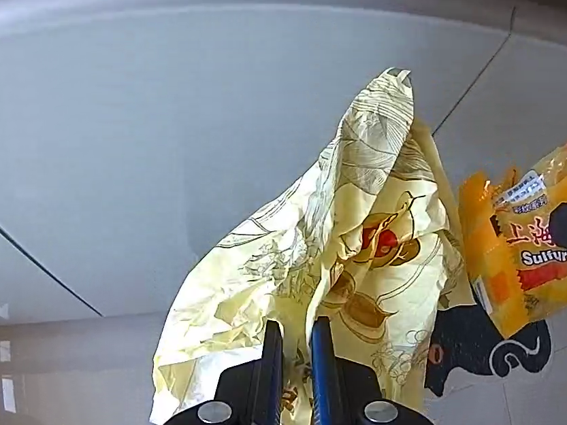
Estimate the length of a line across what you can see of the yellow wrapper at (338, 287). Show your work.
True size ≈ 7.1 cm
Edges: (220, 240), (432, 325)
Apparent size = √((432 − 220)² + (325 − 240)²) = 228 px
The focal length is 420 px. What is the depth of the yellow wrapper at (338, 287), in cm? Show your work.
Distance from the camera = focal length × true size ÷ apparent size = 420 × 7.1 ÷ 228 = 13.1 cm
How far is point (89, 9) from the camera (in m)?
0.136
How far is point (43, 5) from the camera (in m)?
0.123
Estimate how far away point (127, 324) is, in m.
0.792
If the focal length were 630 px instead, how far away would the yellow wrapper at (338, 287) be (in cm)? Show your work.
Distance from the camera = focal length × true size ÷ apparent size = 630 × 7.1 ÷ 228 = 19.6 cm
